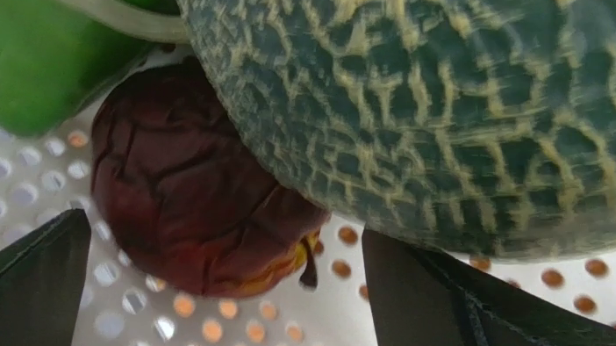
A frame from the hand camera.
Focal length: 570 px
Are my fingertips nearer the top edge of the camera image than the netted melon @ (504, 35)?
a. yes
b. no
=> b
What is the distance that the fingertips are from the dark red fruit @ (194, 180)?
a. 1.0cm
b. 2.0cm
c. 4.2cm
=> b
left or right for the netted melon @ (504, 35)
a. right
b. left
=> a
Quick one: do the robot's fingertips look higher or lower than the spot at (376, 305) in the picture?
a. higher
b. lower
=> a
